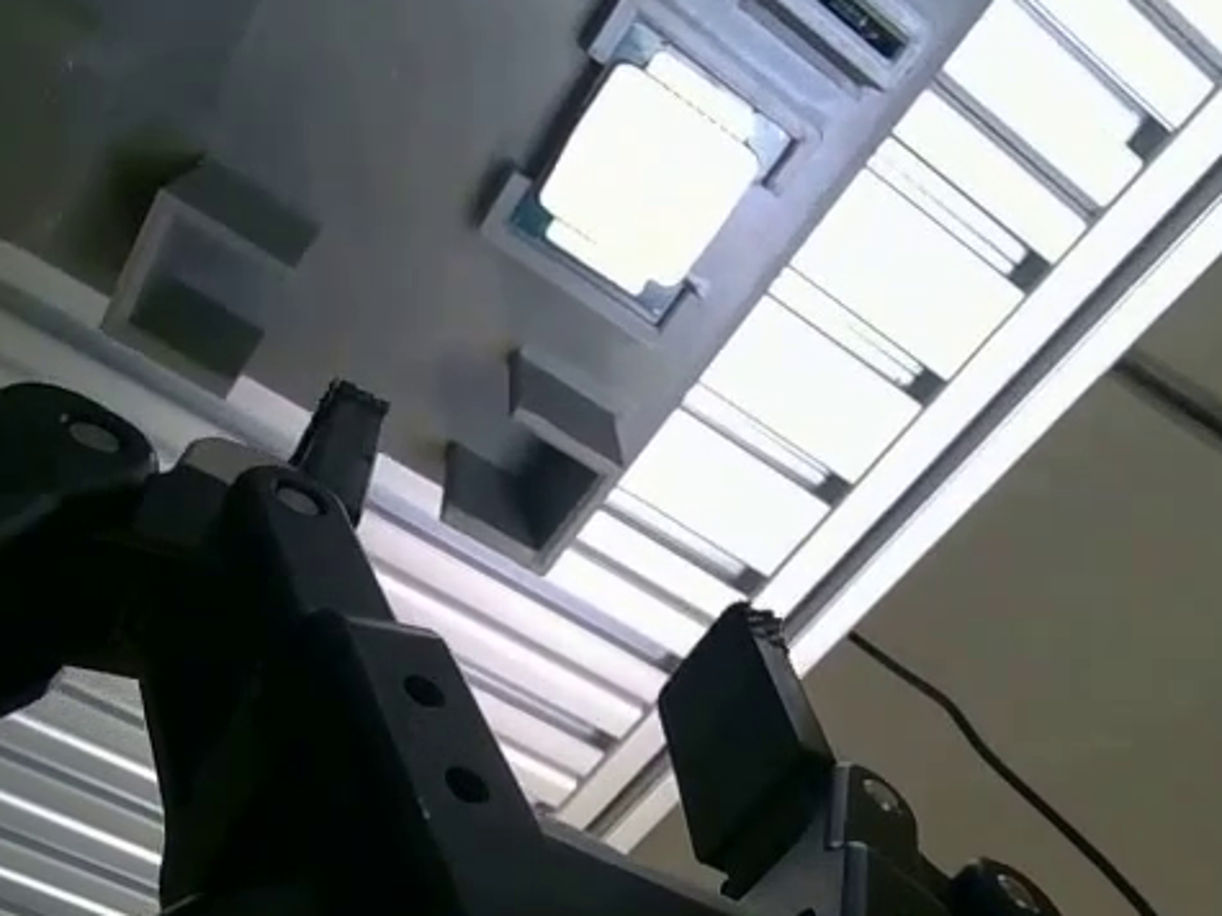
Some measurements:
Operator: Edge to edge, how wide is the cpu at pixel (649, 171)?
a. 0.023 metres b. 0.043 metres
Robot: b. 0.043 metres
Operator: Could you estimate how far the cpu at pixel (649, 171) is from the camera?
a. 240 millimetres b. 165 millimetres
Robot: a. 240 millimetres
